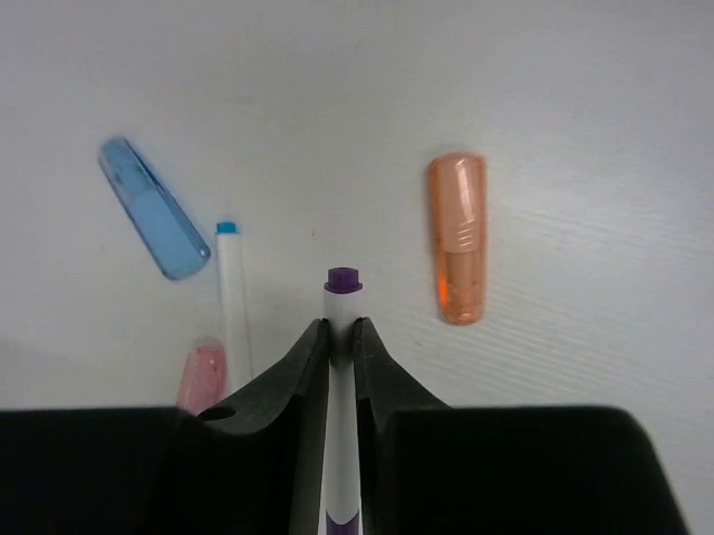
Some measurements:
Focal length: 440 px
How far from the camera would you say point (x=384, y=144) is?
23.0cm.
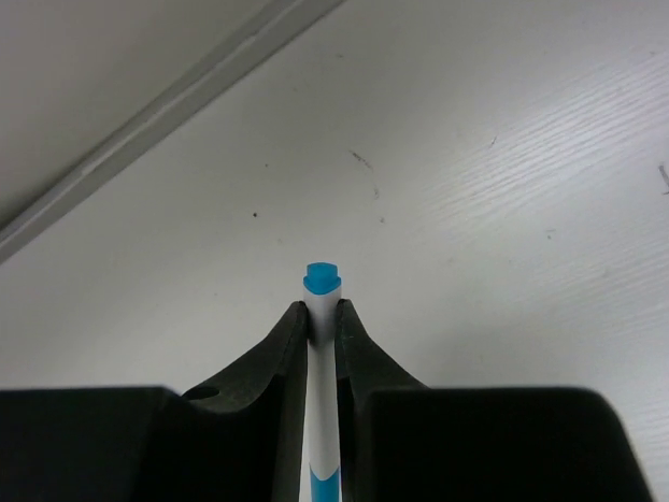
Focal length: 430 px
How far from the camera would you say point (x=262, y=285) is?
37.6cm.
